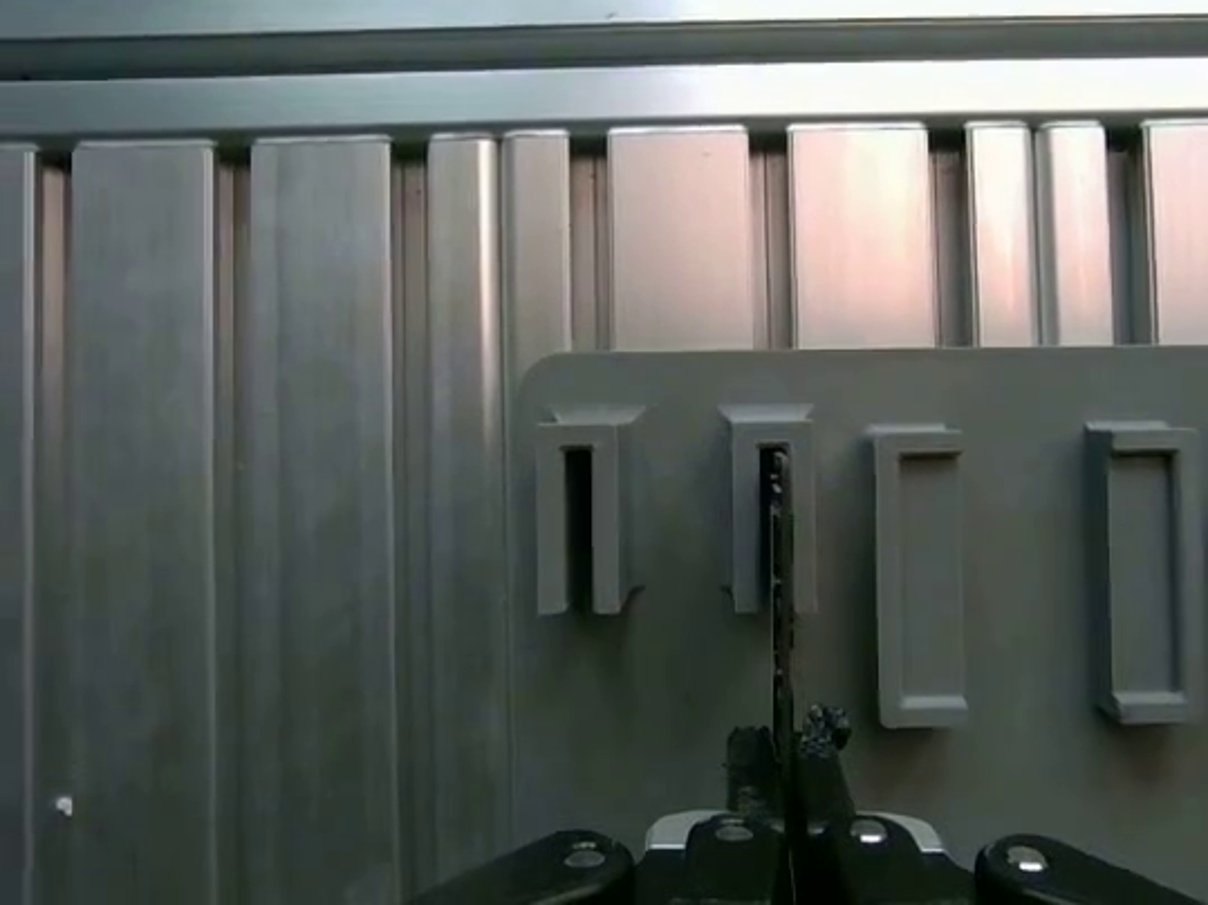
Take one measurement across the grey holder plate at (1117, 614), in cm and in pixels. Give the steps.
Physical size ≈ 10.5 cm
Opposite edges: (971, 350), (971, 850)
Size in the image = 850 - 350 = 500 px
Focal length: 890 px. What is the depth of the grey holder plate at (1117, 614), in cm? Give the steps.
Distance from the camera = focal length * physical size / size in the image = 890 * 10.5 / 500 = 18.7 cm
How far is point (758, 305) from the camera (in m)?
0.194
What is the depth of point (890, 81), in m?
0.195
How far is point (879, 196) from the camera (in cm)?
19.4
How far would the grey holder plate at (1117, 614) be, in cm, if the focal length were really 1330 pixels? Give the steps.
Distance from the camera = focal length * physical size / size in the image = 1330 * 10.5 / 500 = 27.9 cm
